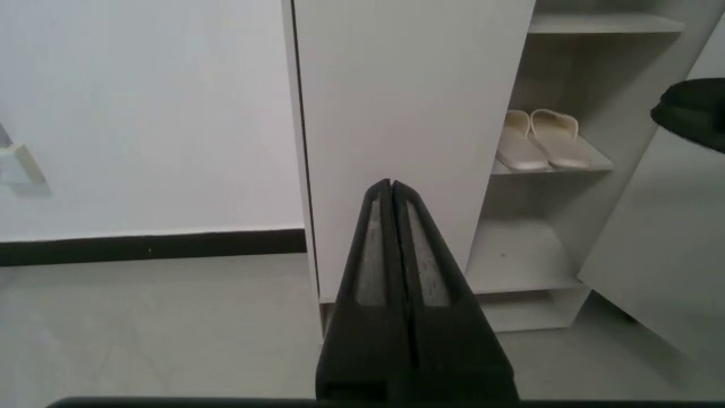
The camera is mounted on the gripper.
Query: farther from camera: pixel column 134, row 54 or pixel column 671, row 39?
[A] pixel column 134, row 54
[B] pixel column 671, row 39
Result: A
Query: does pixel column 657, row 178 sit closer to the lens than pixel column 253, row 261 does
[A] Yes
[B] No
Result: A
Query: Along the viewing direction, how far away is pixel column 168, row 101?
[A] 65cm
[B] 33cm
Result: A
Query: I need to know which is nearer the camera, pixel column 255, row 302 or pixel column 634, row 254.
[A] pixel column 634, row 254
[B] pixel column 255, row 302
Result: A
